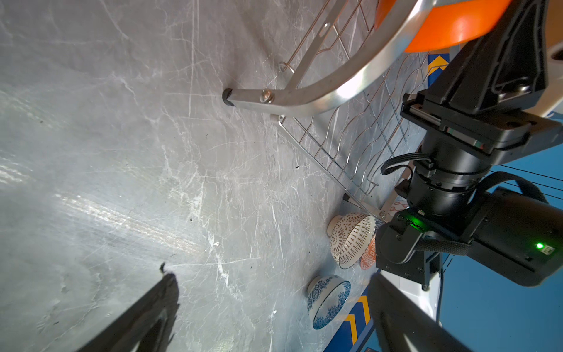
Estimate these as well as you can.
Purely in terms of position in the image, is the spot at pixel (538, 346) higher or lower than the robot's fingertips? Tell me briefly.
The spot at pixel (538, 346) is lower in the image.
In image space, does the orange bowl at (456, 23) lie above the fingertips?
Yes.
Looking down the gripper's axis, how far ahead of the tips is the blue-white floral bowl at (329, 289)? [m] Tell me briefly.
0.203m or so.
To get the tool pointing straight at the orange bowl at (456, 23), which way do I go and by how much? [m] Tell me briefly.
About 0.135m right and 0.114m up.
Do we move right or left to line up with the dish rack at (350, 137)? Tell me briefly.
Right, that's it.
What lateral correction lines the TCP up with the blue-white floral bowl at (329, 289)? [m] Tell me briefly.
0.118m right or so.
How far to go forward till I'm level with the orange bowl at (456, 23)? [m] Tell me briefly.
Approx. 0.111m.
